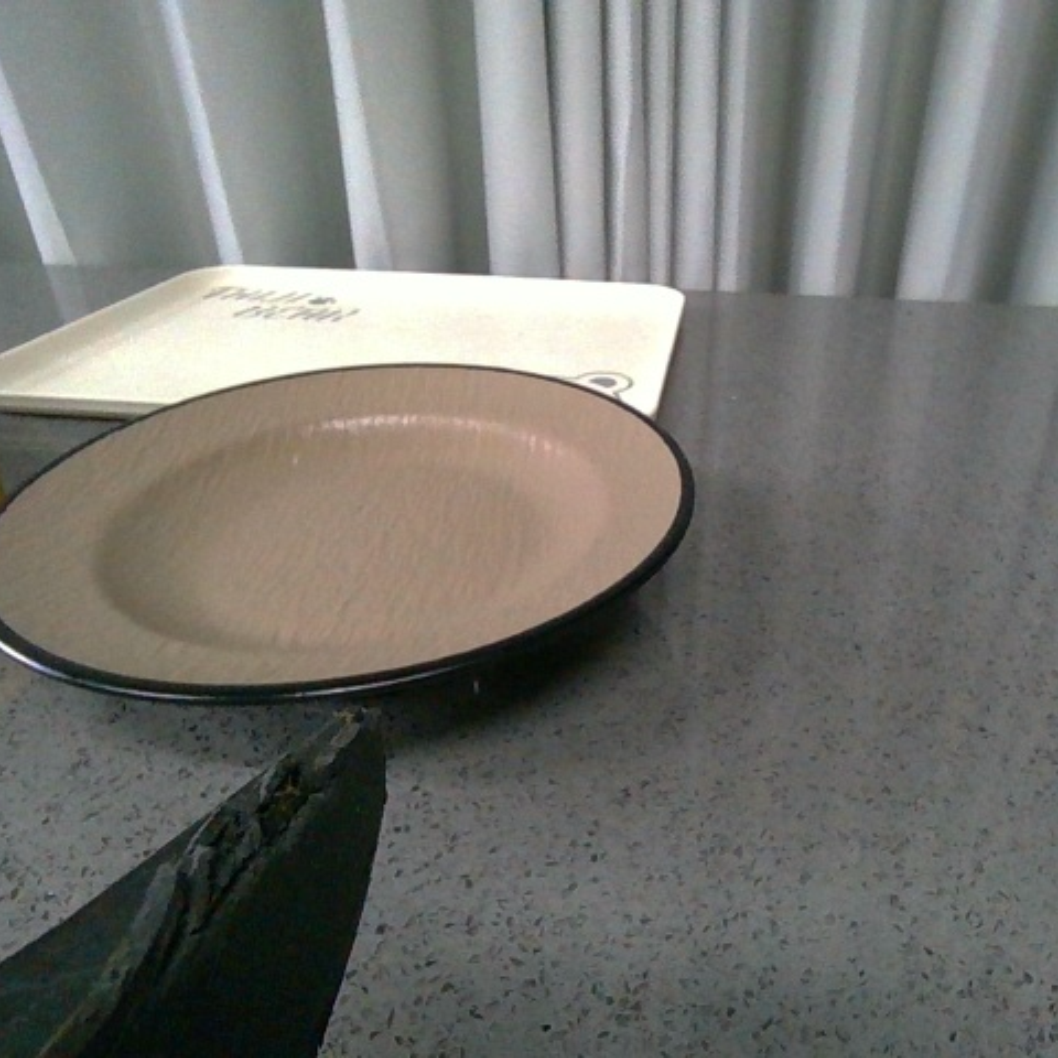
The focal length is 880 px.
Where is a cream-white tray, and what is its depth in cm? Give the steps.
Location: (217, 329)
Endpoints: (27, 342), (673, 339)
Apparent span = √((673 - 27)² + (342 - 339)²) = 646 px
Real span ≈ 39.8 cm
Distance = focal length · real span / apparent span = 880 · 39.8 / 646 = 54.2 cm
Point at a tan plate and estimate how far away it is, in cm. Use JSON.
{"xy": [358, 527], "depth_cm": 32.9}
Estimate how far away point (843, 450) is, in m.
0.45
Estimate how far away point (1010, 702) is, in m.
0.28
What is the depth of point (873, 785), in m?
0.25
